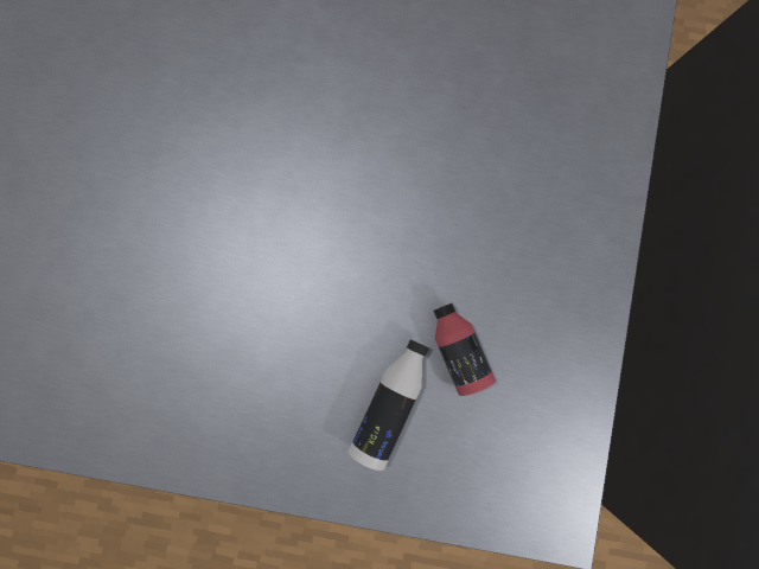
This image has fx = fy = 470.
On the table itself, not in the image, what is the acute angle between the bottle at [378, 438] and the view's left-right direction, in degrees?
65
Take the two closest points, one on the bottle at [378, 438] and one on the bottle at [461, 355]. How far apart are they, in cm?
1.3
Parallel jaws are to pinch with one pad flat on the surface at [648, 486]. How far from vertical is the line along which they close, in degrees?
90
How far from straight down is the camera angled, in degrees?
3
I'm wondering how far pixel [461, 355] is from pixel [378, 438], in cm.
16.0
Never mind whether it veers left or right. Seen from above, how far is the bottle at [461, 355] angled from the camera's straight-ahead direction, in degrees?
24
